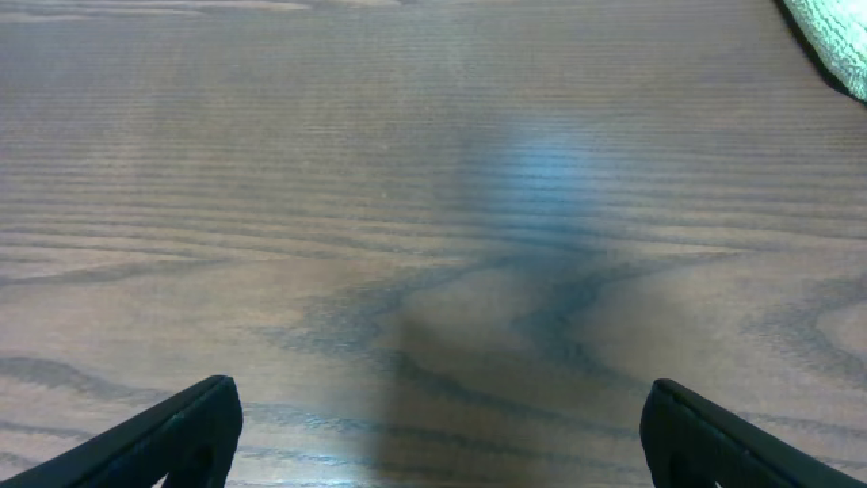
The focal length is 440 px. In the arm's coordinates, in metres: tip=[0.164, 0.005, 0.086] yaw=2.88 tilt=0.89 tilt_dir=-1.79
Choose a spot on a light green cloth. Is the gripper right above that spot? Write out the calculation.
Light green cloth: pixel (832, 39)
Going straight down, the gripper lands at: (444, 422)
Gap right in the image ≈ 0.209 m
Gap up in the image ≈ 0.190 m
Image right, in the arm's axes = (cos(yaw), sin(yaw)) = (cos(2.88), sin(2.88)) = (-0.966, 0.259)
Image up, in the arm's axes = (-sin(yaw), cos(yaw)) = (-0.259, -0.966)
Move = gap right · image right + gap up · image up = 0.209 · (-0.966, 0.259) + 0.190 · (-0.259, -0.966) = (-0.251, -0.129) m
Goal = tip + move = (0.164, 0.005) + (-0.251, -0.129) = (-0.087, -0.124) m
Length of the move = √((-0.251)² + (-0.129)²) = 0.282 m
Lined up (within 0.02 m)? 0.282 ≥ 0.02, so no
